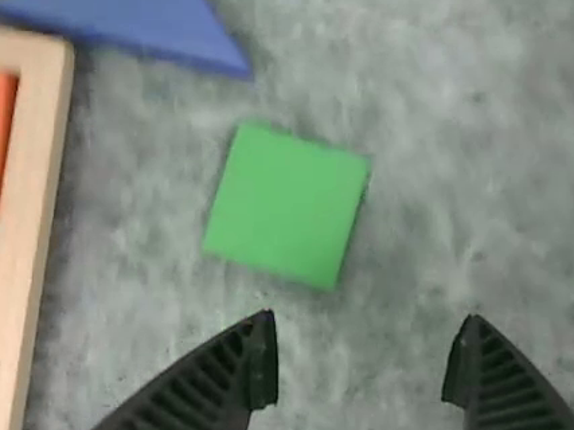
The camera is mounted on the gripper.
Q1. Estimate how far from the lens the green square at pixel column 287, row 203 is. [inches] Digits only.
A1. 6.3

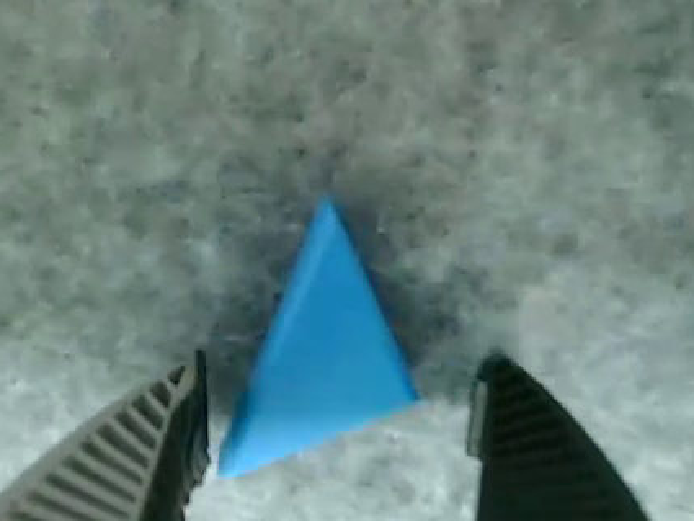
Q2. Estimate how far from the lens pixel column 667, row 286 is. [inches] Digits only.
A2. 4.6

